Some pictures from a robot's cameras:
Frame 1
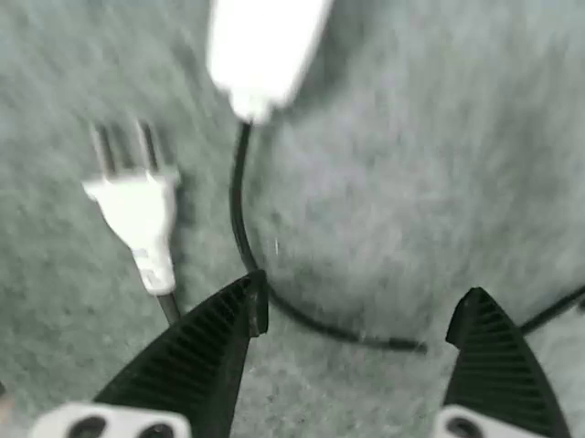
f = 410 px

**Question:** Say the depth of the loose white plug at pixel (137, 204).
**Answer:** 12.0 cm, roughly.

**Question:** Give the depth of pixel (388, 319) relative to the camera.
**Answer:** 15.3 cm.

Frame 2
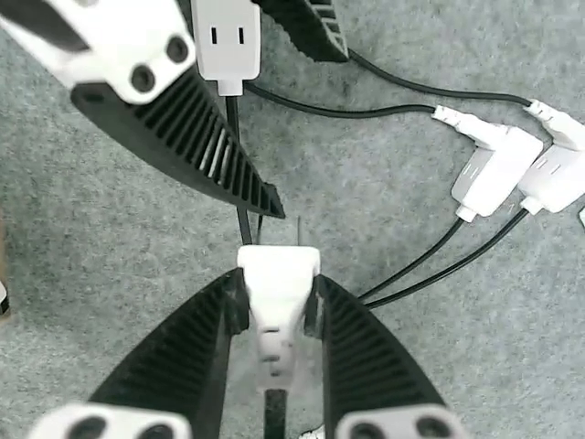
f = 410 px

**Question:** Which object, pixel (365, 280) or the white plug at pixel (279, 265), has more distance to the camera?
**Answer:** Looks like pixel (365, 280).

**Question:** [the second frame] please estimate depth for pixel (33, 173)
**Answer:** Maybe 21.5 cm.

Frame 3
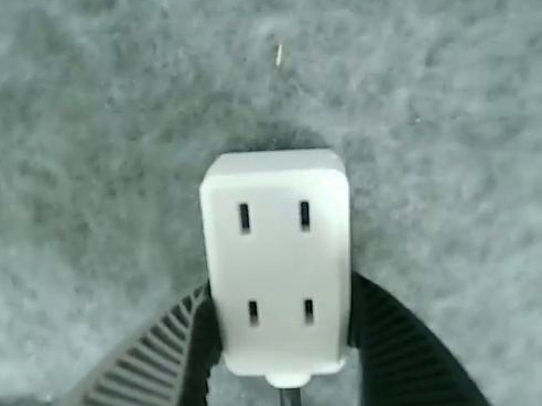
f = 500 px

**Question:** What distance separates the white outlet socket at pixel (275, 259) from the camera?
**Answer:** 10.6 cm, roughly.

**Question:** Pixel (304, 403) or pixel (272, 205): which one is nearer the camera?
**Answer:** Pixel (272, 205) is nearer.

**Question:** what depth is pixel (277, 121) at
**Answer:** 11.8 cm from the camera.

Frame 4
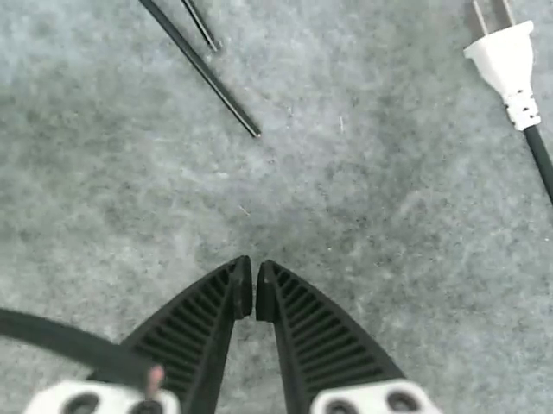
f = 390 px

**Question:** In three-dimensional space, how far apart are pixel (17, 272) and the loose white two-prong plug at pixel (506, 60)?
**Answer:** It's about 18.4 cm.

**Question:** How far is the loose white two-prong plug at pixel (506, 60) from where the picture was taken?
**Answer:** That's 14.1 cm.

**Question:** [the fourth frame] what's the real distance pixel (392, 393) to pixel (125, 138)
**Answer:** Just about 11.1 cm.

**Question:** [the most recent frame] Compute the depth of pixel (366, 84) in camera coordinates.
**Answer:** Estimated at 14.3 cm.

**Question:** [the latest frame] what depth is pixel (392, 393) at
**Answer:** Close to 7.6 cm.

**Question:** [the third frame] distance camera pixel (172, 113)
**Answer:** Estimated at 12.0 cm.

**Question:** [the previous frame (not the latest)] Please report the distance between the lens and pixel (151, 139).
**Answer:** It's about 12.3 cm away.

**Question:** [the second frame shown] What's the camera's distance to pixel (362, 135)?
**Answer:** Roughly 22.9 cm.

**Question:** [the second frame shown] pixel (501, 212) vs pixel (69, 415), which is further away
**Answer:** Farther: pixel (501, 212)

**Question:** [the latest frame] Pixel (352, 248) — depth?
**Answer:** 14.0 cm, roughly.

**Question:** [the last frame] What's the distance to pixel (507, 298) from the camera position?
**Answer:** Its depth is about 14.6 cm.

